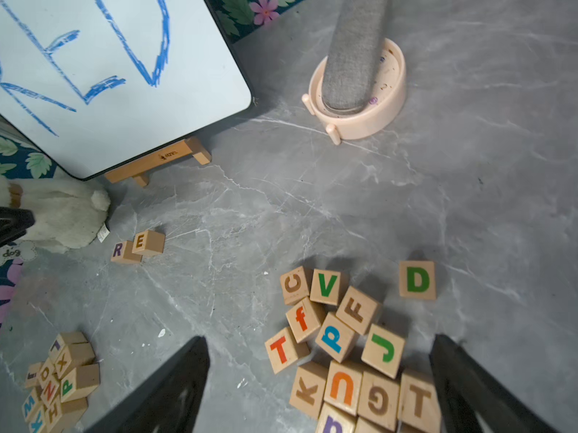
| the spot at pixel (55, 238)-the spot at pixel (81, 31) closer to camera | the spot at pixel (81, 31) |
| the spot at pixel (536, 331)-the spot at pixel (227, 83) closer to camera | the spot at pixel (536, 331) |
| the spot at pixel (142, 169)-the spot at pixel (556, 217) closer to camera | the spot at pixel (556, 217) |
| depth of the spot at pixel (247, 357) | 29.1 cm |
